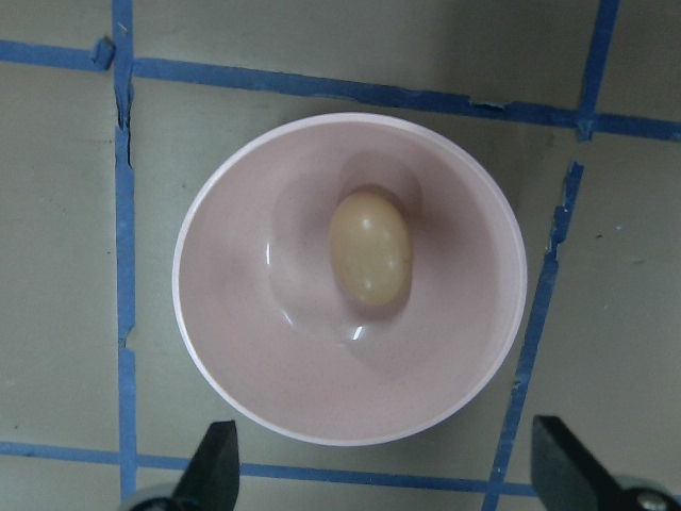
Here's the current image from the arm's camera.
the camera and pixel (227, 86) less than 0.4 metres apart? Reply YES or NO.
YES
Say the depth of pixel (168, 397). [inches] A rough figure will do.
11 inches
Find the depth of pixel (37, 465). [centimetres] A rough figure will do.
28 centimetres
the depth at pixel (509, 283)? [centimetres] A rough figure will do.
21 centimetres
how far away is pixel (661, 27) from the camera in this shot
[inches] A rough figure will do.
9 inches
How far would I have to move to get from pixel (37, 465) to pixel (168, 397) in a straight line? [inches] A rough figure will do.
4 inches
